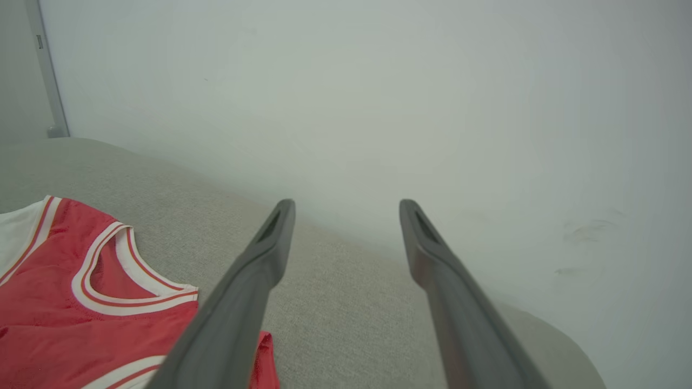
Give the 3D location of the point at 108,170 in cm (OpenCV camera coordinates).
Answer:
(-43.9, -4.0, 47.3)

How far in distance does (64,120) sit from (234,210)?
2.917ft

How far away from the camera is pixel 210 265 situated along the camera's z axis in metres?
0.339

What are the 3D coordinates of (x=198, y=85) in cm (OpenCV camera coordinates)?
(-34.7, -25.3, 61.6)

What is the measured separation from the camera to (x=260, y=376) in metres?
0.241

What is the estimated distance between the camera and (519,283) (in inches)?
21.76

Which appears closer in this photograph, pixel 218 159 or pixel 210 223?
pixel 210 223

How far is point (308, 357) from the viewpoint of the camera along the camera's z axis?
27.0 centimetres

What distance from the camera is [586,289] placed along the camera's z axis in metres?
0.513

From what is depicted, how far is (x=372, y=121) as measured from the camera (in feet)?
1.711

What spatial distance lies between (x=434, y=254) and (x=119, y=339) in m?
0.293

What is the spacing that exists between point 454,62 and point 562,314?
0.569 meters

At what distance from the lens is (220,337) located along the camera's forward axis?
0.198 ft

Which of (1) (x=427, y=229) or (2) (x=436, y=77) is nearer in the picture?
(1) (x=427, y=229)

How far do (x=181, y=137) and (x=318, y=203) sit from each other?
0.413 metres

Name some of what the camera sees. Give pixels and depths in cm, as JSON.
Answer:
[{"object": "garment", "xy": [81, 302], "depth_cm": 25.1}]

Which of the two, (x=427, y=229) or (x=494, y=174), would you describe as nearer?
(x=427, y=229)

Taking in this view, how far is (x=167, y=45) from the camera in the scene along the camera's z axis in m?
0.601
